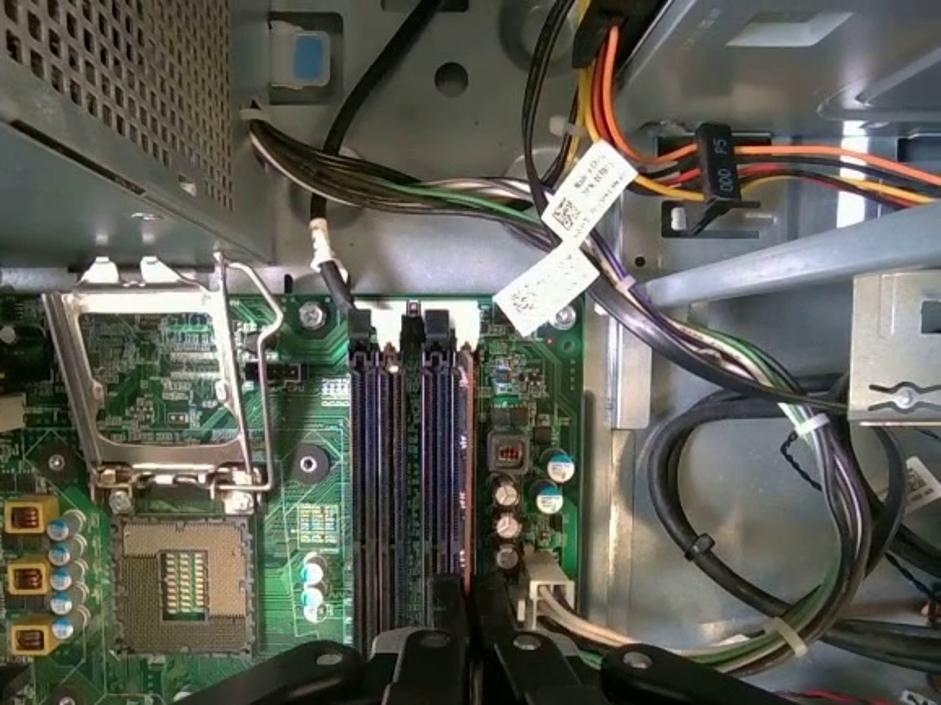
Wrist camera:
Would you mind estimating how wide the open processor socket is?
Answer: 4.1 cm
